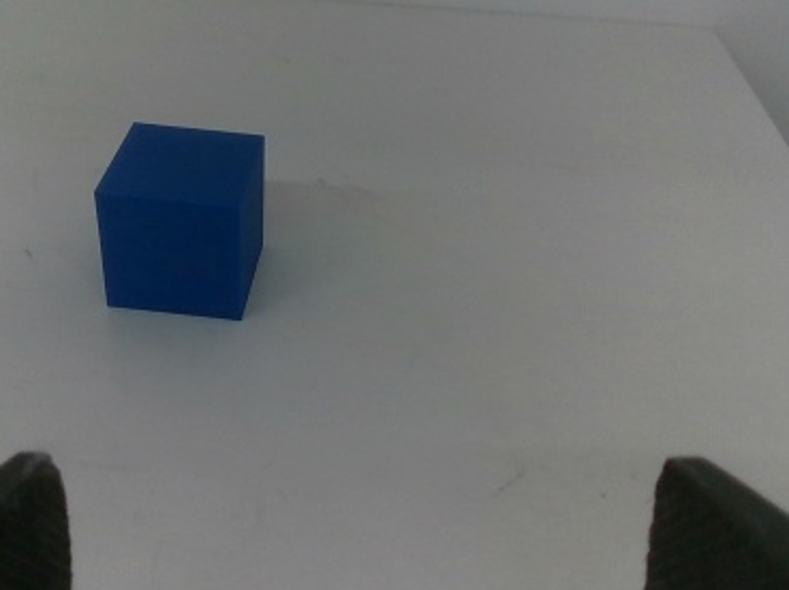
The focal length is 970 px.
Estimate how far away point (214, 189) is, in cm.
34.5
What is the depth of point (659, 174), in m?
0.480
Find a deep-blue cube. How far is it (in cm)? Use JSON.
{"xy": [178, 193], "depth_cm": 34.0}
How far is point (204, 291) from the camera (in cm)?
36.1
